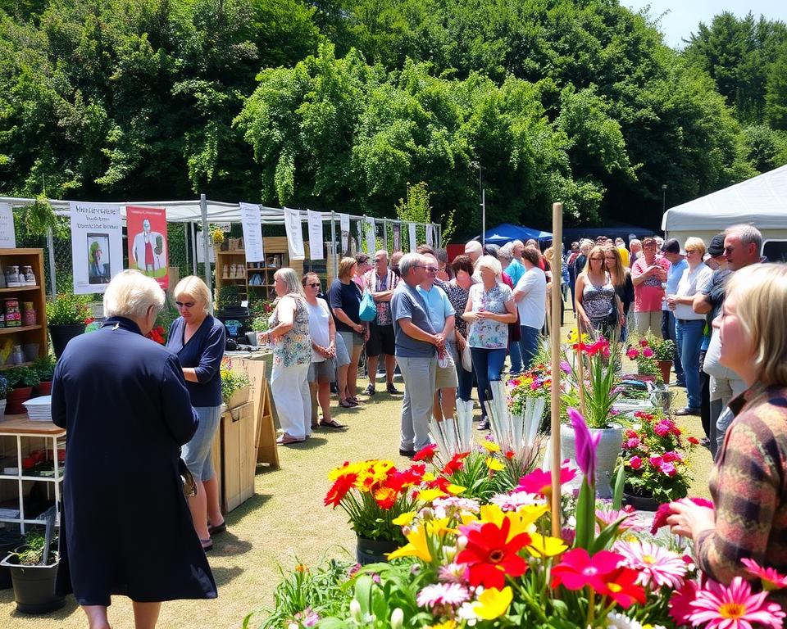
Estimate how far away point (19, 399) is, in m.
4.76
